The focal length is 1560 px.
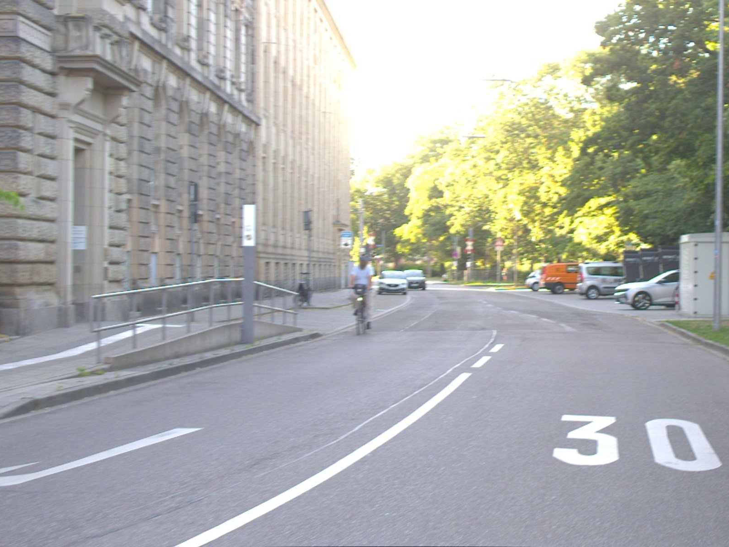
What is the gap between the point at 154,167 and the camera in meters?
38.4

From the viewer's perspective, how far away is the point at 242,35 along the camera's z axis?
53.1 meters

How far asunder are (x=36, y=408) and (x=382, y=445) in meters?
4.63

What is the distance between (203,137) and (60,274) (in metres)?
20.0

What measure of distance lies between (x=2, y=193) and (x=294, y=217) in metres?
48.1

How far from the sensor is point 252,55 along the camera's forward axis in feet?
182

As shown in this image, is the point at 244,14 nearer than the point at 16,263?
No

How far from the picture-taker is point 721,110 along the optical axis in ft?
139

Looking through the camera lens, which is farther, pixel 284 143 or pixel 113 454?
pixel 284 143

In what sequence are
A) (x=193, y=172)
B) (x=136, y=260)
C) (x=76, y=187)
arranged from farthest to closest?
(x=193, y=172), (x=136, y=260), (x=76, y=187)

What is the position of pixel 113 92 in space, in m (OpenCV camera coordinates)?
(-4.65, -3.33, 28.98)

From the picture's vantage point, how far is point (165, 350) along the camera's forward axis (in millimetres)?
21853

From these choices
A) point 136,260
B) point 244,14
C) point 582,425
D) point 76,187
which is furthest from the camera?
point 244,14

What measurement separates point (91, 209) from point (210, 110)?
1797 centimetres

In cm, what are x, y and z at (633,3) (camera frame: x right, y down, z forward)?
(868, -867, 5035)

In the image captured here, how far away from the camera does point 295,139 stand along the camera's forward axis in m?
69.3

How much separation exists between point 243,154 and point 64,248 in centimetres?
2696

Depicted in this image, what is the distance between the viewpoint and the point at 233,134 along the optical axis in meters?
52.1

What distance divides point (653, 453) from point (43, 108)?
14691 millimetres

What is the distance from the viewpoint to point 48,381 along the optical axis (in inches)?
709

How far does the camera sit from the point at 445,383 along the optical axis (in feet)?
63.1

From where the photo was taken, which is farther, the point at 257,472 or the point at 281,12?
the point at 281,12

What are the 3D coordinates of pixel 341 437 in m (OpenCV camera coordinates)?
(-0.20, 1.39, 13.35)
